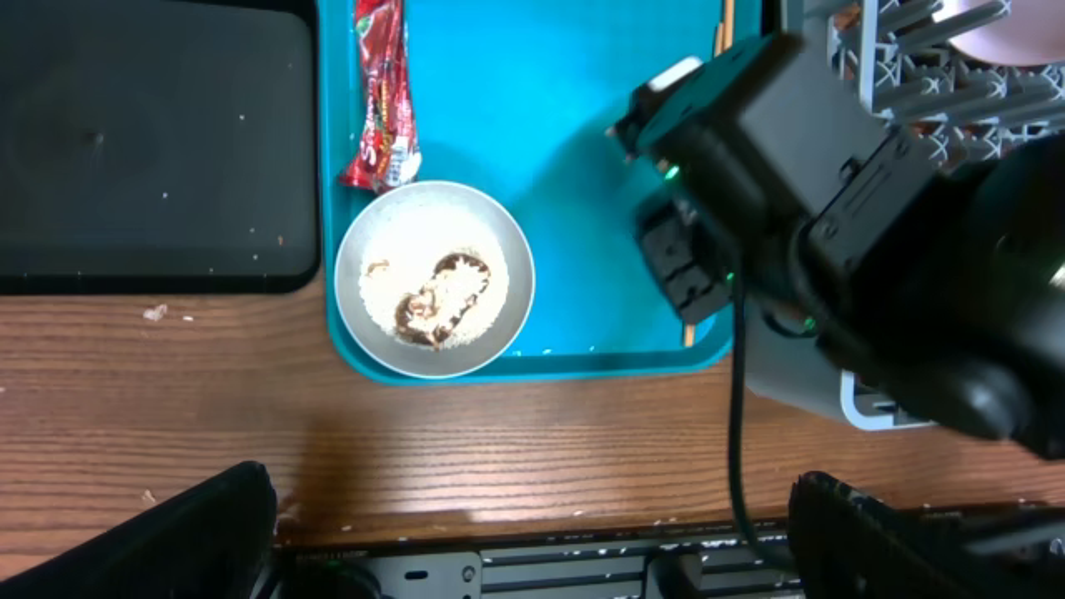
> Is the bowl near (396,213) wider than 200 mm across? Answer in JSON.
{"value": false}
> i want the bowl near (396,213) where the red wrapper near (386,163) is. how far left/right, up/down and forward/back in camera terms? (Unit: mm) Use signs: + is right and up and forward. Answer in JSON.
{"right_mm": 0, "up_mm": 26, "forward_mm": -23}
